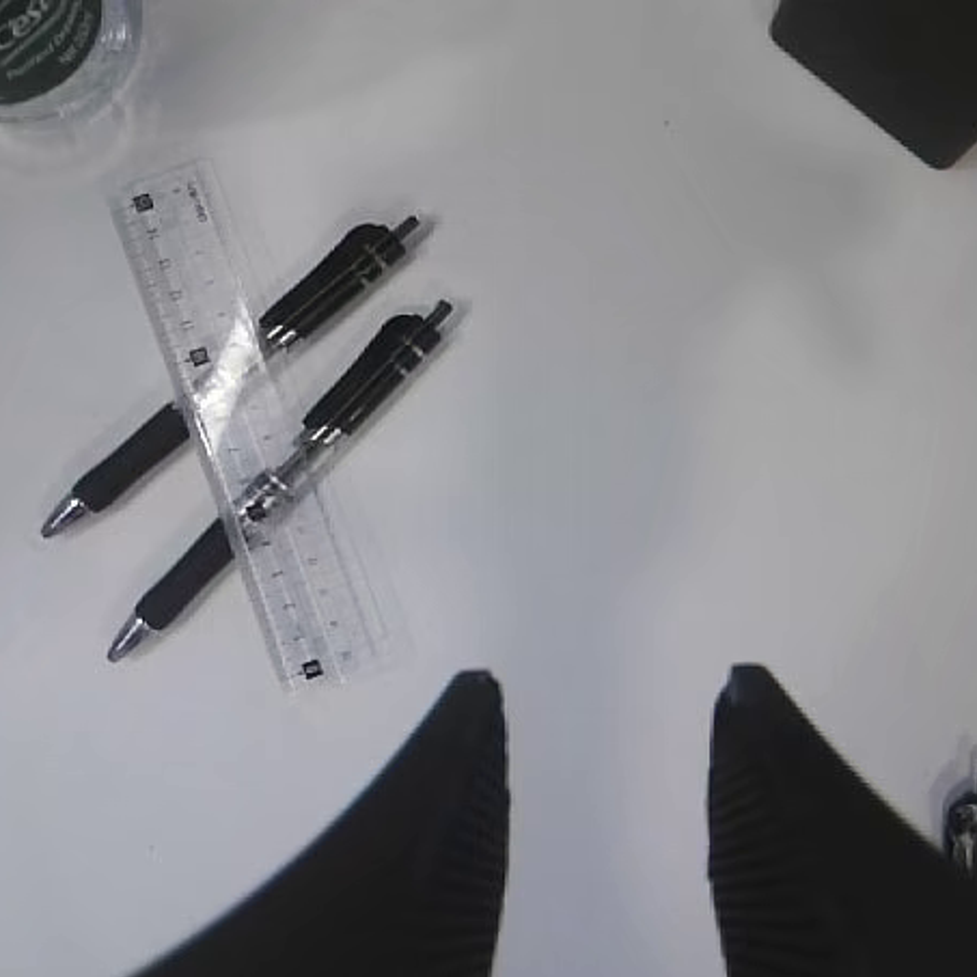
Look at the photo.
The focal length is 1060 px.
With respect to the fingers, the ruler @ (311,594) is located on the left.
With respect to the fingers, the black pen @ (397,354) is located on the left.
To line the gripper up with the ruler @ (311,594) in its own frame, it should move 0.088 m left and 0.096 m down.
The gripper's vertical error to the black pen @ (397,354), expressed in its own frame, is 0.028 m down.
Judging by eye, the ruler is 0.329 m from the camera.
